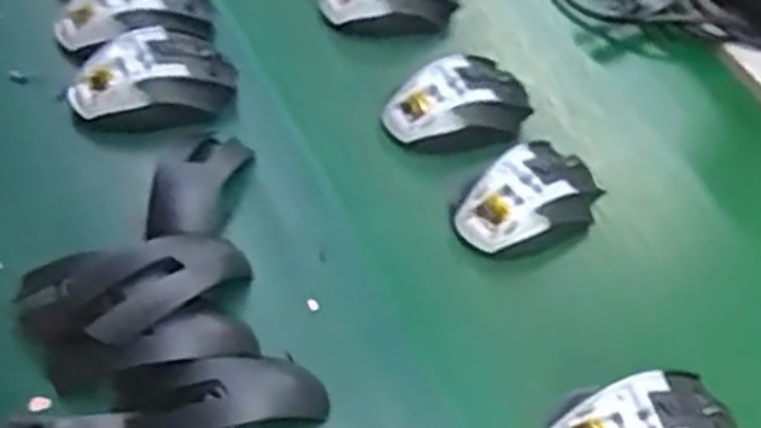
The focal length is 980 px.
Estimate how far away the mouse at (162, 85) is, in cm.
69.8
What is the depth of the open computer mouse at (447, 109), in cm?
74.9
